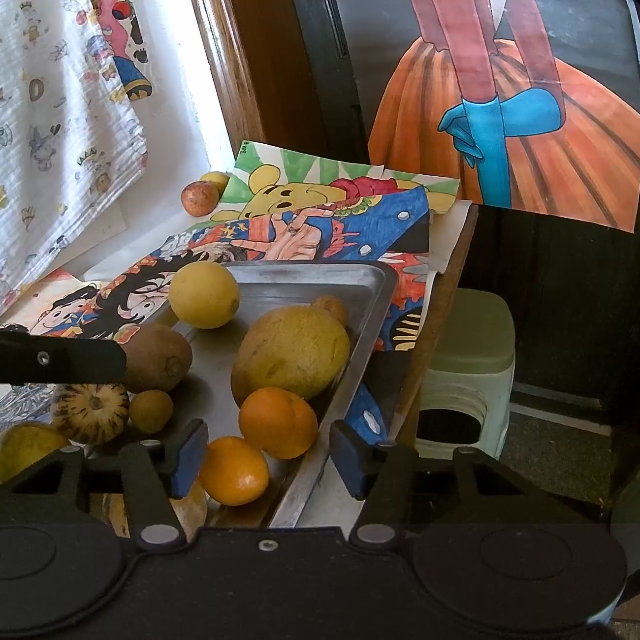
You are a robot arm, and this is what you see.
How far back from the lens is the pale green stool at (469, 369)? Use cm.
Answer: 56.1 centimeters
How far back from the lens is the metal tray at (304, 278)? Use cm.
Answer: 32.6 centimeters
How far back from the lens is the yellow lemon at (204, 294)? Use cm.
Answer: 27.9 centimeters
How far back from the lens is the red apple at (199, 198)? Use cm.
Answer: 56.8 centimeters
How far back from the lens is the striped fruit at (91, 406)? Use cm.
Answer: 20.0 centimeters
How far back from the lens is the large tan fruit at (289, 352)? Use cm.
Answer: 18.4 centimeters
